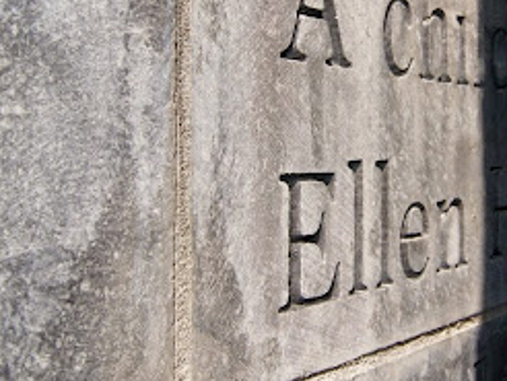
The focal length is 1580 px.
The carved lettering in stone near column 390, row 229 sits 29.0 inches from the camera.
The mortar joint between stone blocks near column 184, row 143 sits 24.1 inches from the camera.
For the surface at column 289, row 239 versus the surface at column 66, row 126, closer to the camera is the surface at column 66, row 126.
